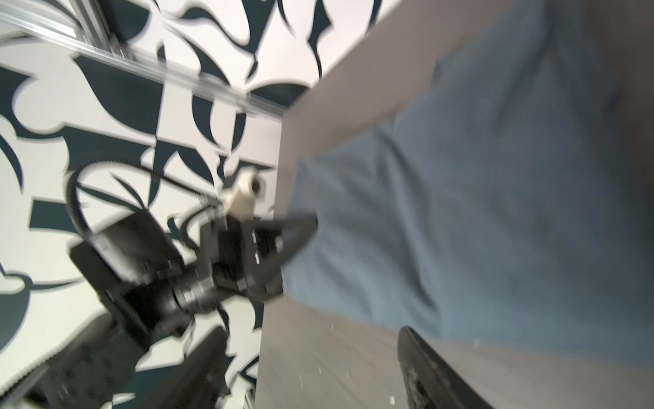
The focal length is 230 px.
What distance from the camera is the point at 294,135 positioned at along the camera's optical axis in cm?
55.2

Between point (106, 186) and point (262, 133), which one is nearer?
point (106, 186)

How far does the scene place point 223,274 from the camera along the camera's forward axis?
0.206 meters

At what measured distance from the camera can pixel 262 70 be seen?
0.519 meters

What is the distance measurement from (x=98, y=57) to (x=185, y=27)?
22.0 cm

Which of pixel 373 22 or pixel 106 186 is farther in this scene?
pixel 106 186

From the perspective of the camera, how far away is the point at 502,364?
162 millimetres

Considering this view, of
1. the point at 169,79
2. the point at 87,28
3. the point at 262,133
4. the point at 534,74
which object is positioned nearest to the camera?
the point at 534,74

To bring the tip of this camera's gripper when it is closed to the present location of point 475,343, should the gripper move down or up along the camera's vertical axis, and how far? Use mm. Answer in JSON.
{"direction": "down", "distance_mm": 50}

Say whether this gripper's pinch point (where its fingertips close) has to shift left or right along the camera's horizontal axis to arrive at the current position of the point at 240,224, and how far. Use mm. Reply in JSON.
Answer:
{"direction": "left", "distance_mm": 73}

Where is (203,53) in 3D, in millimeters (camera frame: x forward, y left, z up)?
(491, 239, 307)

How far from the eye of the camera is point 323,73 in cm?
50.0

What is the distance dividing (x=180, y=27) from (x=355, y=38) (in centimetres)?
32.9

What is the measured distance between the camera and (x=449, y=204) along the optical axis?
19.5cm

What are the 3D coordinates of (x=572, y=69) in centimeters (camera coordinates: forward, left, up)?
(15.2, -17.0, 8.5)

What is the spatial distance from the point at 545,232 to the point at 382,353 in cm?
18.7

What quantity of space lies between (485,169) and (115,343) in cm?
34.3

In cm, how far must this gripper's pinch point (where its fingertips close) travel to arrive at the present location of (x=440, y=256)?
14.2

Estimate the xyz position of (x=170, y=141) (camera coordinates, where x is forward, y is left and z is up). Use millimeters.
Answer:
(553, 349, 147)

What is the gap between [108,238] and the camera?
0.198m

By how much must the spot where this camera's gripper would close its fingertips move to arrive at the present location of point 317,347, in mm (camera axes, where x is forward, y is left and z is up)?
(267, -5, -158)

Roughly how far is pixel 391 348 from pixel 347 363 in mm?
84

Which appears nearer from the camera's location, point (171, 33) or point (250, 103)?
point (171, 33)

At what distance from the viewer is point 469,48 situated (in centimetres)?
21.0

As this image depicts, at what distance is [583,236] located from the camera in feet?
0.446

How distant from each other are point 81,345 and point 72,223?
406mm

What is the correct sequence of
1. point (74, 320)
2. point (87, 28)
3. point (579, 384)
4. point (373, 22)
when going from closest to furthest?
point (579, 384)
point (373, 22)
point (87, 28)
point (74, 320)
